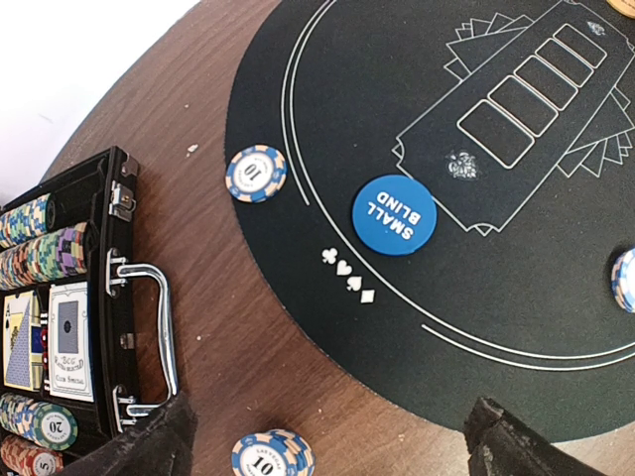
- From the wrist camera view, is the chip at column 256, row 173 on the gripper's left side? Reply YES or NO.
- YES.
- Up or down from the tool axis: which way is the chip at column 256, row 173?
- Up.
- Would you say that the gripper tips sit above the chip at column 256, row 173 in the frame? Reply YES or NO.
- NO.
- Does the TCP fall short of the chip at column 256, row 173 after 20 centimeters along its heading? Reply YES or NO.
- NO.
